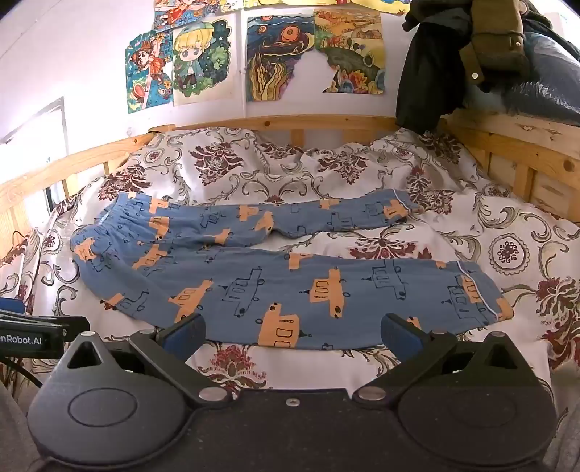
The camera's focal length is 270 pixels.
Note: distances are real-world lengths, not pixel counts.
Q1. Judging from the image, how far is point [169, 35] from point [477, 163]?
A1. 124.7 centimeters.

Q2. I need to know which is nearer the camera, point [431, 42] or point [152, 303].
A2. Point [152, 303].

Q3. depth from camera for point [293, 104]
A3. 92.2 centimeters.

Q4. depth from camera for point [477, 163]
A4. 61.2 centimeters.

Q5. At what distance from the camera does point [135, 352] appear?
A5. 7.1 centimeters.

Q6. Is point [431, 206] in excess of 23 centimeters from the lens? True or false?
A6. True.

